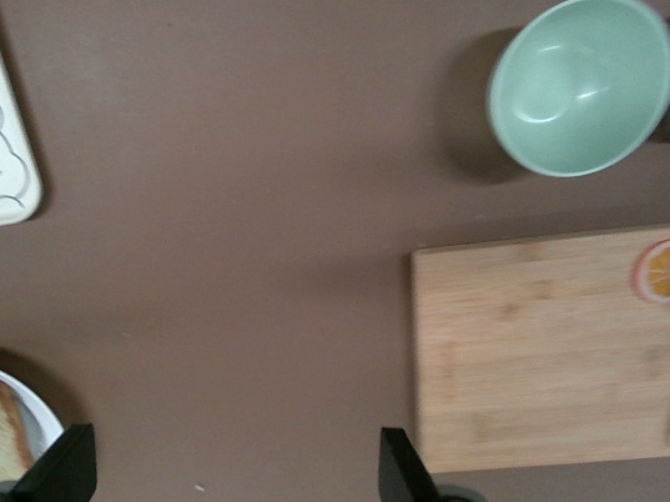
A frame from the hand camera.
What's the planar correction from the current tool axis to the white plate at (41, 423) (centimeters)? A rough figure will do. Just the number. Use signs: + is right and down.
-22, 14

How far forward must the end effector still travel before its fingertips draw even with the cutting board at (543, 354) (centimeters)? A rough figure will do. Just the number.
28

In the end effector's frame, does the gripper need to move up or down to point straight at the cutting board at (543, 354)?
down

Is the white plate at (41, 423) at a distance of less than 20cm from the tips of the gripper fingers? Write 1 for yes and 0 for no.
0

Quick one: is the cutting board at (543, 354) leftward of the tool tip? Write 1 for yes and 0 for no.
0

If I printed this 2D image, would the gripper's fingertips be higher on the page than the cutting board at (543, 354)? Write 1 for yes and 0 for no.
0

